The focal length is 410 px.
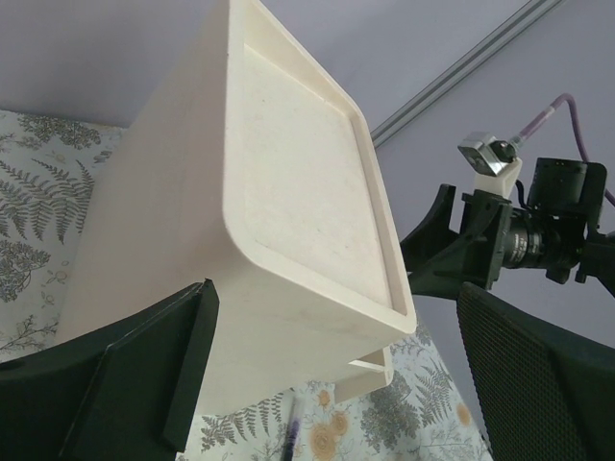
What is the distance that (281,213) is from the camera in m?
0.288

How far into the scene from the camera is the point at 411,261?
17.71 inches

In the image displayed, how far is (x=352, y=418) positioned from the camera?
1.846ft

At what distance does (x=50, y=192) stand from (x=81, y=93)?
0.122m

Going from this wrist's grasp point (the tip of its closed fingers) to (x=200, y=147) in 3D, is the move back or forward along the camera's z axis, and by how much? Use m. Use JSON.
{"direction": "forward", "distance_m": 0.106}

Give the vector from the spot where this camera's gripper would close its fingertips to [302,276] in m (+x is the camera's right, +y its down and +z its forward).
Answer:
(-0.012, 0.005, 0.080)

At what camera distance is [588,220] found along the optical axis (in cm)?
39.3

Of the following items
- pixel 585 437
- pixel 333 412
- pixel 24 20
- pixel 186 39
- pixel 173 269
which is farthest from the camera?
pixel 333 412

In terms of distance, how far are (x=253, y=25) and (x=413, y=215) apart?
0.615m

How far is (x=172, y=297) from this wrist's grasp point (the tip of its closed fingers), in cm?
5.5

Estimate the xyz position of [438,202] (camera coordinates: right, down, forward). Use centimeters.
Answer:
(14.7, -3.1, 45.0)

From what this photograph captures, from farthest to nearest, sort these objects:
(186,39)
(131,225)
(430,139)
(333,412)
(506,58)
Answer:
(430,139)
(506,58)
(333,412)
(186,39)
(131,225)

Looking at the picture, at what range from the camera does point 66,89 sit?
1.558 feet

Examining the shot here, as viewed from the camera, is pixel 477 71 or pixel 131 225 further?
pixel 477 71

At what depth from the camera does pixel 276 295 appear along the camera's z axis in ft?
0.752

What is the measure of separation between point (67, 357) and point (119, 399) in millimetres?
14

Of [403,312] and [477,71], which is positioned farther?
[477,71]

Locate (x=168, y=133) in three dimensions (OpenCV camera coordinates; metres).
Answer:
(-0.101, -0.071, 0.313)

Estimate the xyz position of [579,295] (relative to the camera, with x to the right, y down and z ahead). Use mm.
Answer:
(491, 117, 700)

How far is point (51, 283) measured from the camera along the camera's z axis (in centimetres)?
40.5

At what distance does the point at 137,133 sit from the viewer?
396mm

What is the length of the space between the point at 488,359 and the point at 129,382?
0.091 metres

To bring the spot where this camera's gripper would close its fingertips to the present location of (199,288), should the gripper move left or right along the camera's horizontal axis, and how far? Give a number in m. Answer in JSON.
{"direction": "left", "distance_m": 0.045}

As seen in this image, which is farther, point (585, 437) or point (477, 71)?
point (477, 71)

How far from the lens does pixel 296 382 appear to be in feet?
1.212

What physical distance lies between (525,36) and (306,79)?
21.39 inches

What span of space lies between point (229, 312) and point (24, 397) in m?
0.177
